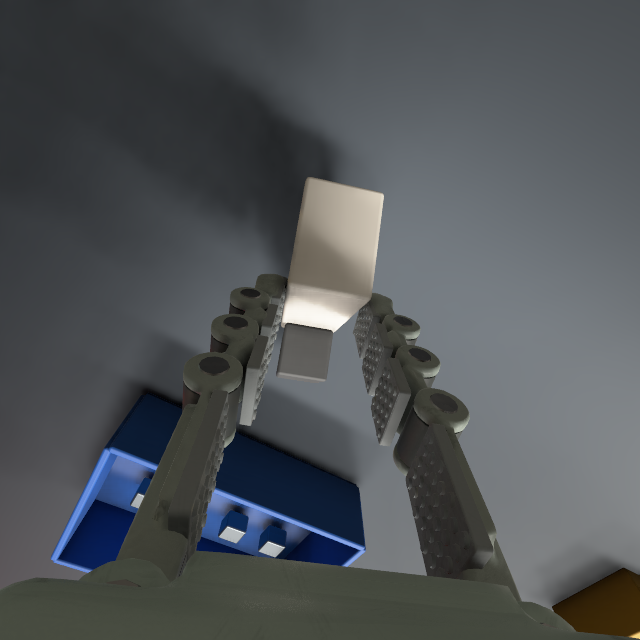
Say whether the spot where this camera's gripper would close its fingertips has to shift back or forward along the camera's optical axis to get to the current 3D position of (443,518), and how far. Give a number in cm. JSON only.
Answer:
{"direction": "back", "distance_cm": 7.5}

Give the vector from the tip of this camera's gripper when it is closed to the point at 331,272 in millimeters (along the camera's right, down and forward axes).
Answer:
(4, -22, -6)

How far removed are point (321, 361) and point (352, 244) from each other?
8.6 centimetres

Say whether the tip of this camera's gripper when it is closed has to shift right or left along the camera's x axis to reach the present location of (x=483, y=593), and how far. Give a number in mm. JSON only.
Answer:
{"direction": "right", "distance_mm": 21}

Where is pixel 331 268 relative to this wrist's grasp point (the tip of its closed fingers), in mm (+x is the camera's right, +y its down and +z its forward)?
(4, -23, -6)

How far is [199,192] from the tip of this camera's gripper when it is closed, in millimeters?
142

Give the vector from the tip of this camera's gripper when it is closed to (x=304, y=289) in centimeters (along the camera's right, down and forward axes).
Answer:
(-0.7, -1.5, -0.7)

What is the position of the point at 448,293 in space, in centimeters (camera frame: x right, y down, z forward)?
(9.5, -2.0, 26.3)

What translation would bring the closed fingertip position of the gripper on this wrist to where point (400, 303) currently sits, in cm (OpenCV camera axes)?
(6.0, -1.5, 11.7)

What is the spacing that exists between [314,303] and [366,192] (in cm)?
5.3

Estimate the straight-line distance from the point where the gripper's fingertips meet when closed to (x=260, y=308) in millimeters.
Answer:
32

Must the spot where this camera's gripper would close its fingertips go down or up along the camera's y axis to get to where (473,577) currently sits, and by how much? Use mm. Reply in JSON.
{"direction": "down", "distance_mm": 45}

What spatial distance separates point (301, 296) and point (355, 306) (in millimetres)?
24

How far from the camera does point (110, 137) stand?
8.51 inches

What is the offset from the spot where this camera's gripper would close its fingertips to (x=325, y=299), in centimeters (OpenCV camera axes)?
(0.2, -1.1, 0.3)

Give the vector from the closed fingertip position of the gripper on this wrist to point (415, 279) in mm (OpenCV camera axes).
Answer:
(69, -32, 108)

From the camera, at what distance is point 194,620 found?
0.114ft

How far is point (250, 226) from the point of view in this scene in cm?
24.0

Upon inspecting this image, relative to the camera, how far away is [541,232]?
9.51 inches

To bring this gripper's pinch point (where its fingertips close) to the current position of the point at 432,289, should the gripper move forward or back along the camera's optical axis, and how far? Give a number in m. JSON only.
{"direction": "forward", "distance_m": 0.111}
